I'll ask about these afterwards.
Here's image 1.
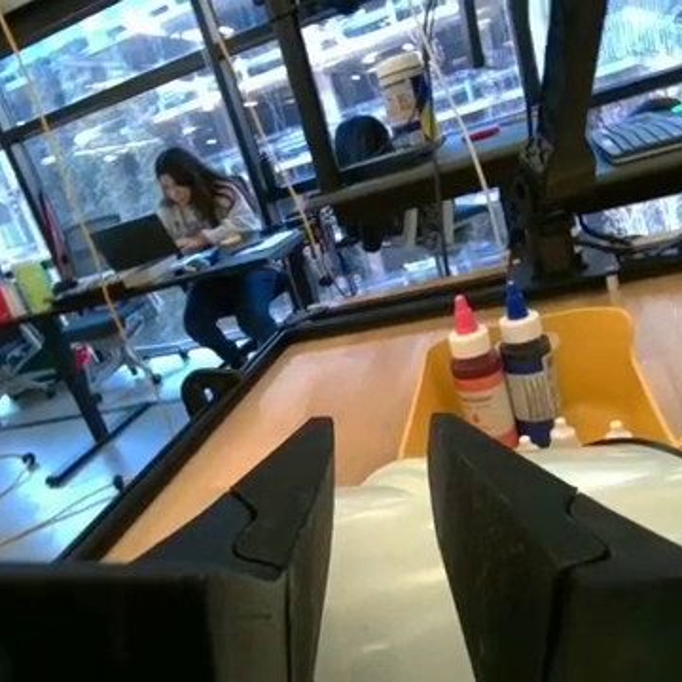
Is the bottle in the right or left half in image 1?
Right.
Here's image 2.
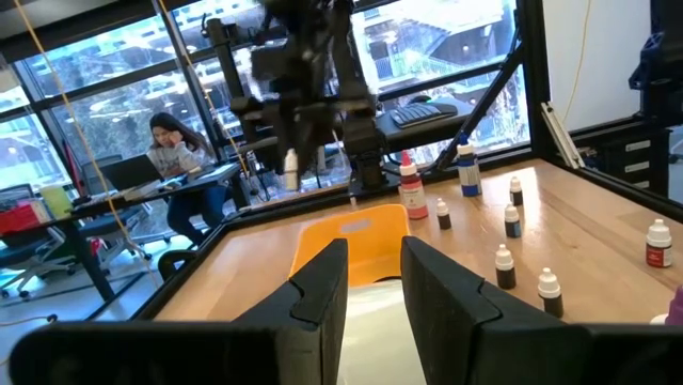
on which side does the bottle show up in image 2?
Right.
